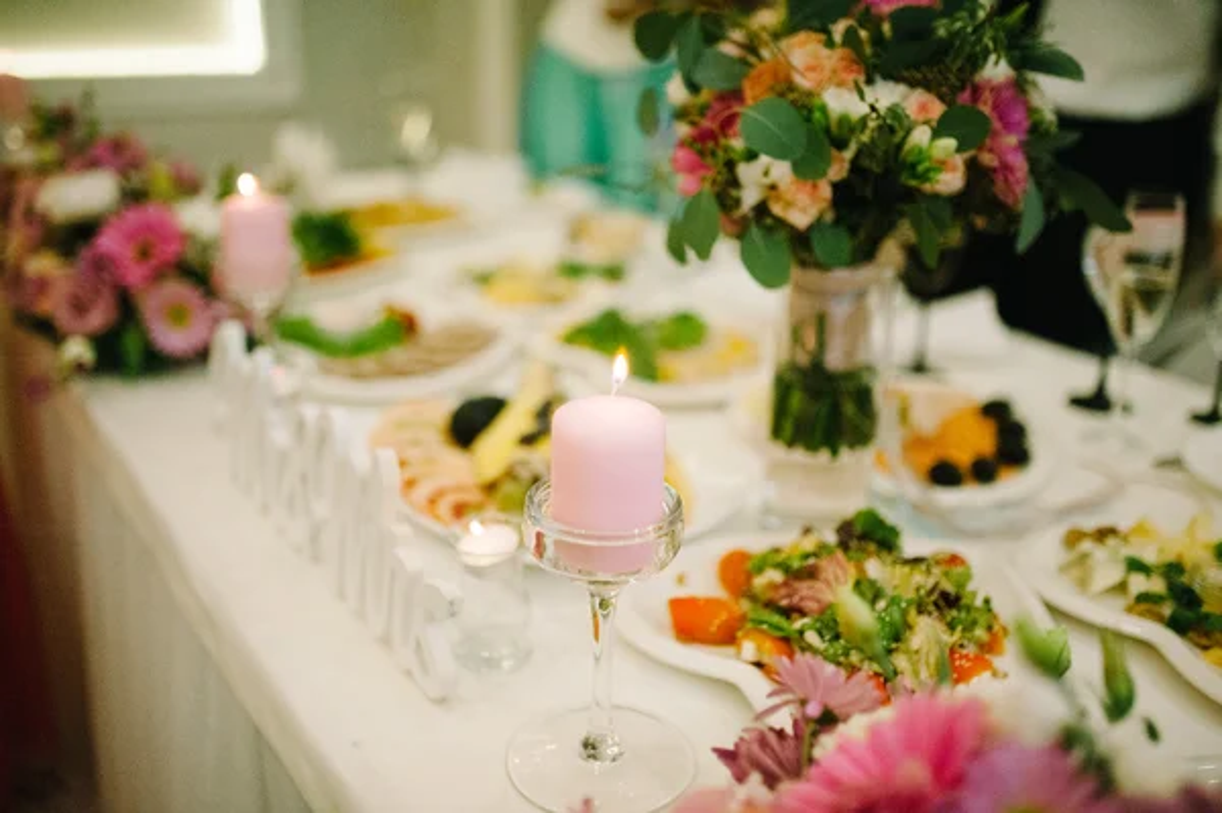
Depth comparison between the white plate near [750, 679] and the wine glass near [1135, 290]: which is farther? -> wine glass
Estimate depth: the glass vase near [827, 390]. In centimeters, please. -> 117.1
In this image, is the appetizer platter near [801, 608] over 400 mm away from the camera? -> yes
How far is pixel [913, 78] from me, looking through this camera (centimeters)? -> 105.9
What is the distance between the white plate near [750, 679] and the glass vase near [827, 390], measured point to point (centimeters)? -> 27.0
